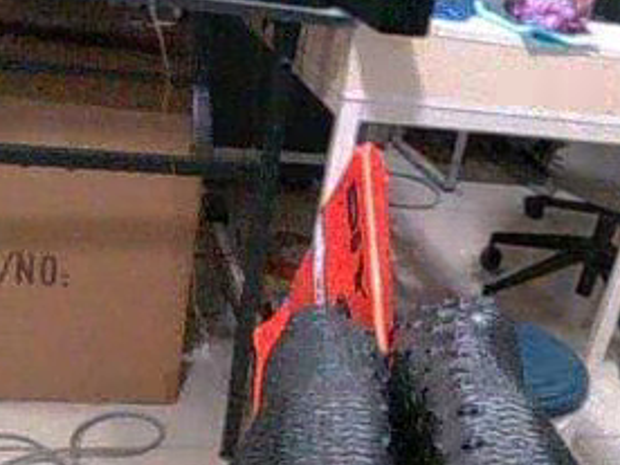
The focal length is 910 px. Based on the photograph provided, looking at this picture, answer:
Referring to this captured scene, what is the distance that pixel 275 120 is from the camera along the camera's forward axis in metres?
1.214

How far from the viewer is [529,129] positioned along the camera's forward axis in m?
1.303

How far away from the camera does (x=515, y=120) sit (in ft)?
4.231

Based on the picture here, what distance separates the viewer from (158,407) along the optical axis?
1.492m

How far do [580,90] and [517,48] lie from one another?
0.127 meters

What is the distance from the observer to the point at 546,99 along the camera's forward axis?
1289mm

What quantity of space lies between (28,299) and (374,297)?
134.7cm

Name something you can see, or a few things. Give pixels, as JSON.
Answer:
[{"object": "thin red-orange wrapper", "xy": [351, 270]}]

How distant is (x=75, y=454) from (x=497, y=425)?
1.378 m

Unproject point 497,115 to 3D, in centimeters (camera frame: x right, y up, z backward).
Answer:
(26.2, 16.2, -127.9)

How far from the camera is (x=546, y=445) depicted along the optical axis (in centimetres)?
6.8

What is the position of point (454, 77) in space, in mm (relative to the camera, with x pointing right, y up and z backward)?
(195, 208, -1238)

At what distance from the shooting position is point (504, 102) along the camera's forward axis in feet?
4.175

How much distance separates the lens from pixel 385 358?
8.6cm
